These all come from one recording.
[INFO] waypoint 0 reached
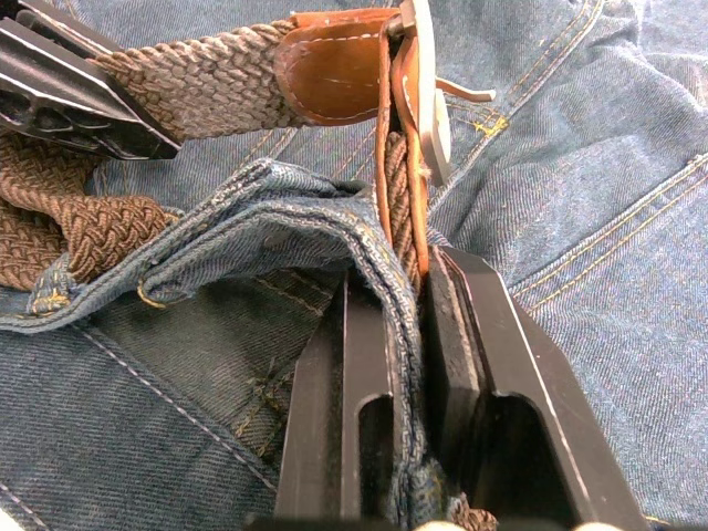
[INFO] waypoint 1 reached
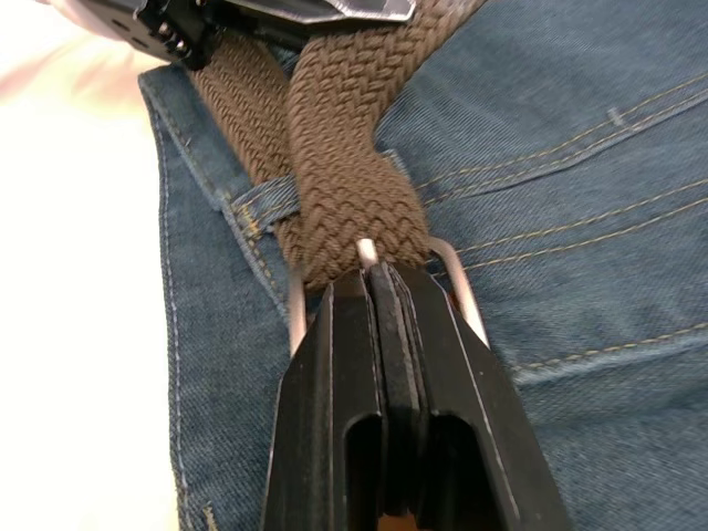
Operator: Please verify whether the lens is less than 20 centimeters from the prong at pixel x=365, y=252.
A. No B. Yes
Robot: B. Yes
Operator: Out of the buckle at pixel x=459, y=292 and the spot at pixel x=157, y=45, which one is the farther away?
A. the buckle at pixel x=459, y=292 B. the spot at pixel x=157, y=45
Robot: B. the spot at pixel x=157, y=45
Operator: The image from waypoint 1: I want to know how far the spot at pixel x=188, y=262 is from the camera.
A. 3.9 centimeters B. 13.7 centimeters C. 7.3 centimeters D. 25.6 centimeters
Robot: B. 13.7 centimeters
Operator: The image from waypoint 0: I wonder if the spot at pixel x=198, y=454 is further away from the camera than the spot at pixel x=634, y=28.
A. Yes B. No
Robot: B. No
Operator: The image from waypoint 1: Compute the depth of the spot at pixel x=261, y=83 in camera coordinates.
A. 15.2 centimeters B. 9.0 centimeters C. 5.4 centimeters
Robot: A. 15.2 centimeters
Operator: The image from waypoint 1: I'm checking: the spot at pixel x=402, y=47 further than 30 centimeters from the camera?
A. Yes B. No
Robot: B. No
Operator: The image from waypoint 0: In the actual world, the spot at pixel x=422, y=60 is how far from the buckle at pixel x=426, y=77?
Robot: 0.3 centimeters
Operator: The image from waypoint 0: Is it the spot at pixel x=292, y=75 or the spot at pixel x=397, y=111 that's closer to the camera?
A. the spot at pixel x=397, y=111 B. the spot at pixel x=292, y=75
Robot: A. the spot at pixel x=397, y=111
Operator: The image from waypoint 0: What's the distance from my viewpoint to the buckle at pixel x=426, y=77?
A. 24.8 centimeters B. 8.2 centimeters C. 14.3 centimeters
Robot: B. 8.2 centimeters
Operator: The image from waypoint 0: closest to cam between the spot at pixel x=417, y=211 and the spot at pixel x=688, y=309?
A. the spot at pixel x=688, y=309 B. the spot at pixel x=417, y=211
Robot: B. the spot at pixel x=417, y=211
